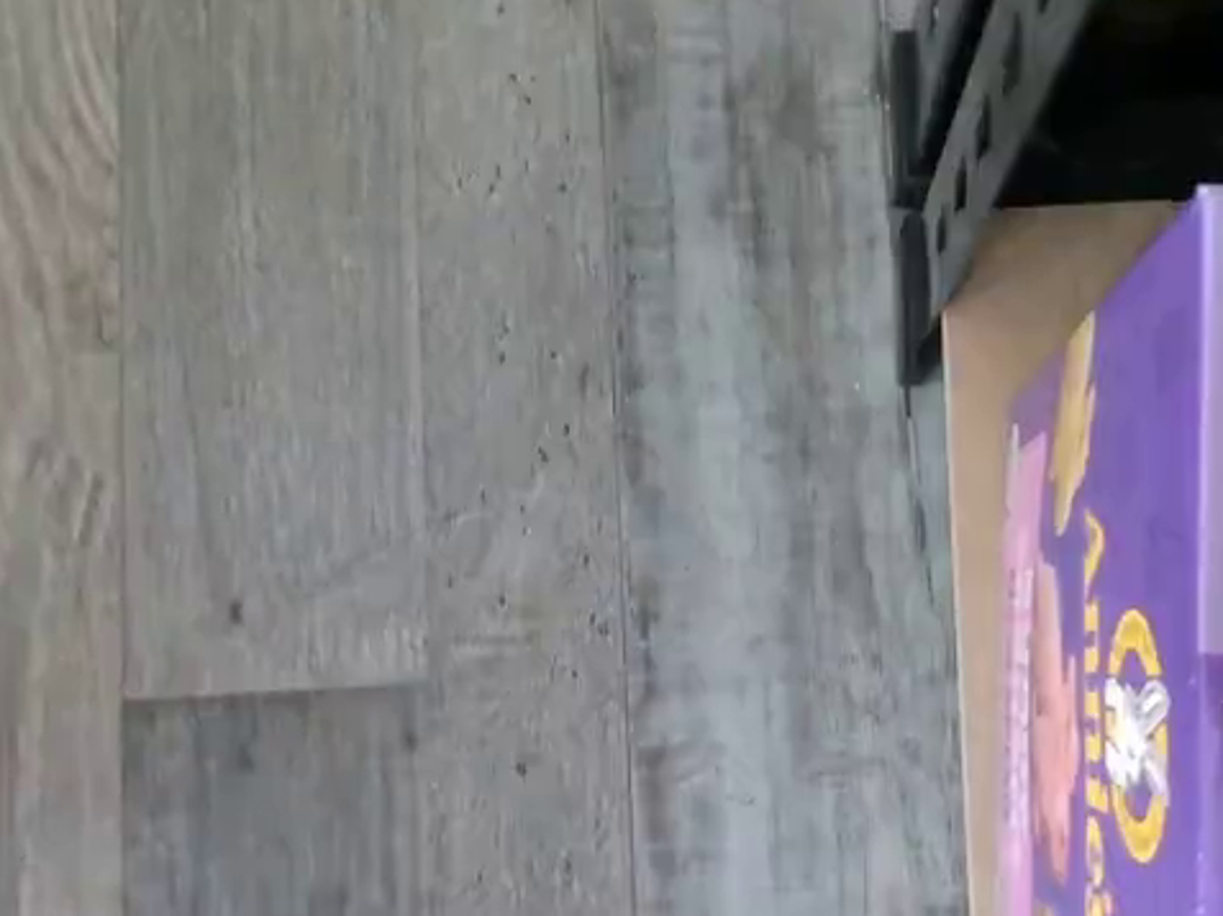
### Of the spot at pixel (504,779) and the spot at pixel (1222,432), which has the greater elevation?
spot at pixel (1222,432)

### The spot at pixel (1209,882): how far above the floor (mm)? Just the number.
271

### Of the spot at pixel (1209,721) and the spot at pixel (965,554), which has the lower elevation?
spot at pixel (965,554)

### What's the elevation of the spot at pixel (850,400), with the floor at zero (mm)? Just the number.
0

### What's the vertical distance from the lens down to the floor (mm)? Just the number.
455

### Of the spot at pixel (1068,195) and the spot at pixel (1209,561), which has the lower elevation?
spot at pixel (1068,195)

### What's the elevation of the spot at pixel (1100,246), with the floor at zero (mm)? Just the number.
75

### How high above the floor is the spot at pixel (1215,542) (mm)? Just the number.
273

